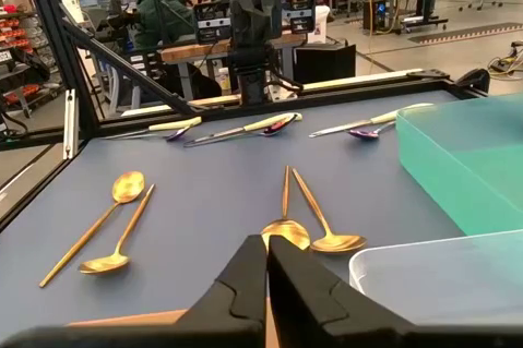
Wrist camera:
[request] Considering only straight-line distance, is the gold spoon near (130, 184) more than 30 in from the gripper's fingertips?
A) Yes
B) No
[reply] B) No
[request] Considering the location of the slim gold handle near (86, 236), what displacement along the camera's left/right, up/down and forward/back would the gold spoon near (130, 184) need to reach it?
A) left by 1.3 in, then up by 2.5 in, then back by 2.7 in
B) right by 1.3 in, then down by 2.5 in, then back by 2.7 in
C) right by 1.3 in, then up by 2.5 in, then back by 2.7 in
D) left by 1.3 in, then down by 2.5 in, then back by 2.7 in
[reply] D) left by 1.3 in, then down by 2.5 in, then back by 2.7 in
